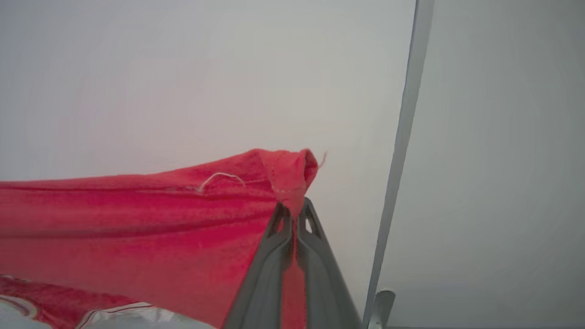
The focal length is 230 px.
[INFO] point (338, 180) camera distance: 0.444 m
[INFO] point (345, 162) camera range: 0.442 m
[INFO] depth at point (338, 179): 0.444 m
